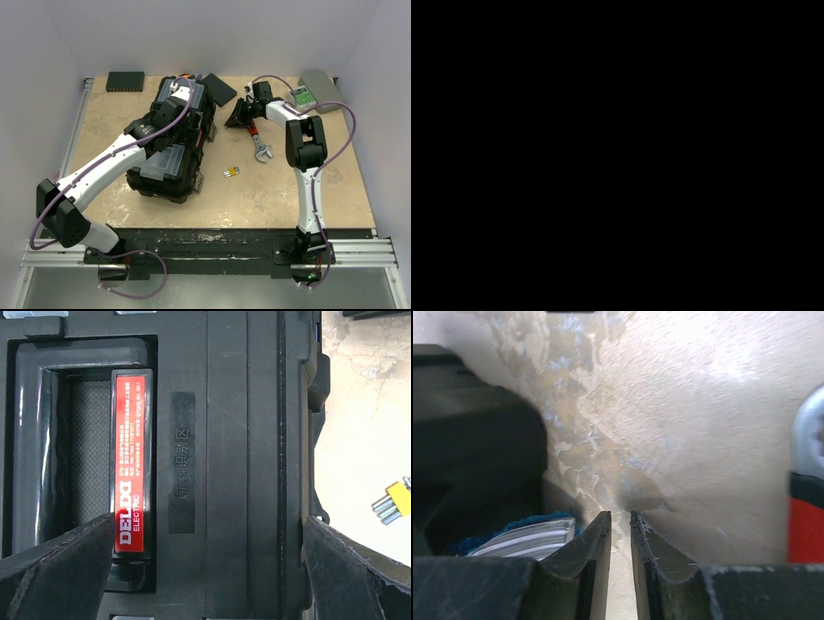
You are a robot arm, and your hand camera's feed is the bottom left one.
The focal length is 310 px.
<question>From the wrist camera view, how far is the toolbox @ (233, 439) from the fingertips (mm)?</question>
<answer>The straight-line distance between the gripper tips and the toolbox @ (233, 439) is 41 mm.</answer>
